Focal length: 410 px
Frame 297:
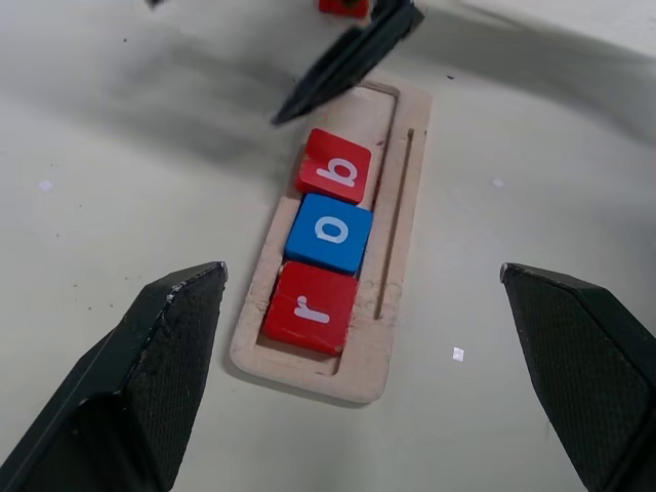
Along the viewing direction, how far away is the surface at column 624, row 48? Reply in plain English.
The camera depth at the surface at column 624, row 48 is 27.2 cm.
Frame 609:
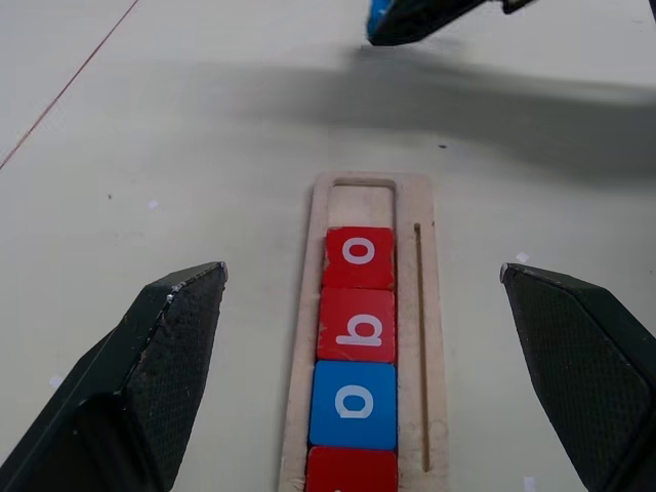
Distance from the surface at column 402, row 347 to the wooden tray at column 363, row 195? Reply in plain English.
The real-world distance between the wooden tray at column 363, row 195 and the surface at column 402, row 347 is approximately 8.1 cm.
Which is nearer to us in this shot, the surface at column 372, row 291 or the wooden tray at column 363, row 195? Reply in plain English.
The surface at column 372, row 291 and the wooden tray at column 363, row 195 differ in depth, and the closer of them is the surface at column 372, row 291.
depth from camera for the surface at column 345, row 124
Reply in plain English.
The distance from the camera to the surface at column 345, row 124 is 23.6 cm.
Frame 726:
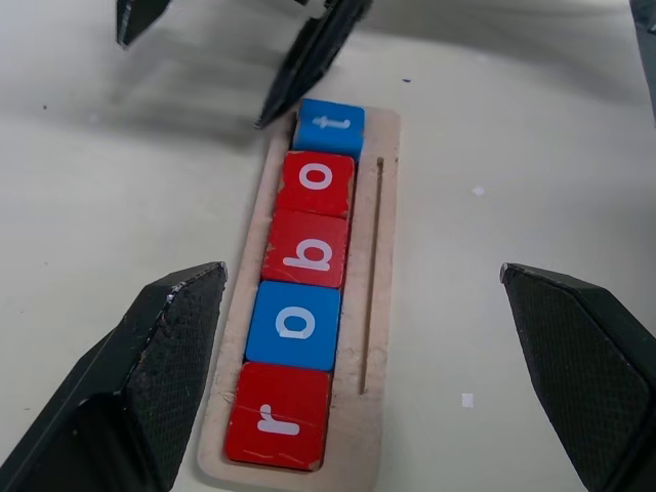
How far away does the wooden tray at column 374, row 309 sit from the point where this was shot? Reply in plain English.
Along the camera's viewing axis, the wooden tray at column 374, row 309 is 15.7 cm out.
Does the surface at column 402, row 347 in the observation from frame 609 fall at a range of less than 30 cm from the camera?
Yes
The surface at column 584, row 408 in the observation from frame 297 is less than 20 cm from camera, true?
Yes
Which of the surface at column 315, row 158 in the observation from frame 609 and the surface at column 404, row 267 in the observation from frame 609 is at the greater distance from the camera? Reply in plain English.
Of the surface at column 315, row 158 in the observation from frame 609 and the surface at column 404, row 267 in the observation from frame 609, the more remote from the camera is the surface at column 315, row 158 in the observation from frame 609.
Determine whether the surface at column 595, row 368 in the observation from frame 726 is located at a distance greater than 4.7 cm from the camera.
Yes
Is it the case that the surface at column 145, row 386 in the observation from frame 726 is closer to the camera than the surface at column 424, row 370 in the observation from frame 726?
Yes
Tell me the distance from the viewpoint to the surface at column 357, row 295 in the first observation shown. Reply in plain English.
Along the camera's viewing axis, the surface at column 357, row 295 in the first observation shown is 16.4 cm out.
